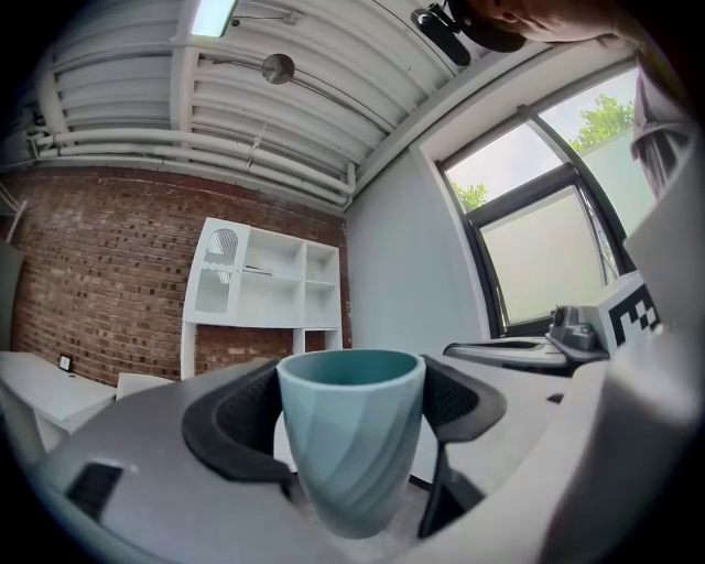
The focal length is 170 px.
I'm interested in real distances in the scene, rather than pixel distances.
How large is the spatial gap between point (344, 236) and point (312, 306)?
0.953 meters

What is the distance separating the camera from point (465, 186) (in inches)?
45.48

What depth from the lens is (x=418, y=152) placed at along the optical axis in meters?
1.153

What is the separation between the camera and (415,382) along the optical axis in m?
0.064

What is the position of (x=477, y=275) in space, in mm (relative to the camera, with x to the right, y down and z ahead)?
(805, -29, 925)

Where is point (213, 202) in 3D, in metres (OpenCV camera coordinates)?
(-1.193, -0.672, 1.103)

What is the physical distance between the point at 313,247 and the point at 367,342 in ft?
3.051

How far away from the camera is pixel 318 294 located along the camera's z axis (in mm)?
1428

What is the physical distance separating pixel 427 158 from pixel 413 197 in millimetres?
406

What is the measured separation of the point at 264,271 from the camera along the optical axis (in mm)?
962

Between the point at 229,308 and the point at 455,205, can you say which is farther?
the point at 455,205

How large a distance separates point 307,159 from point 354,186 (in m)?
0.589

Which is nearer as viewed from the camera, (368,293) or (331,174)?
(368,293)

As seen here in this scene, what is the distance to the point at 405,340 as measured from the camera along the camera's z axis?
111.5 cm

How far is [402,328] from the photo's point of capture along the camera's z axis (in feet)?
3.788

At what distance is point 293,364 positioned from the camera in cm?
8.7

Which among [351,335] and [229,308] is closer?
[229,308]
